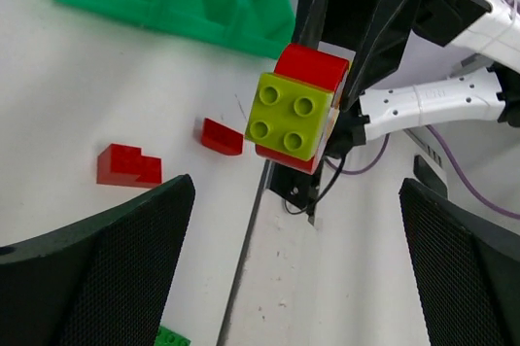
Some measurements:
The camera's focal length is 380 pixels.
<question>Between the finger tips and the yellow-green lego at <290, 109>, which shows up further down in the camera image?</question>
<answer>The finger tips are further down in the camera image.</answer>
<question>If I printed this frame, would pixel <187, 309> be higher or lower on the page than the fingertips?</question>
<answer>Pixel <187, 309> is lower in the frame.</answer>
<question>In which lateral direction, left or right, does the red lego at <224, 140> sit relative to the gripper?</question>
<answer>Left, as far as I can tell.</answer>
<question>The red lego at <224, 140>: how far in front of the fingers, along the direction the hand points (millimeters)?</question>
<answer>243 mm along the approach axis.</answer>
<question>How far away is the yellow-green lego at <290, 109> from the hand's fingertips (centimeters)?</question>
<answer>Approximately 3.2 cm.</answer>
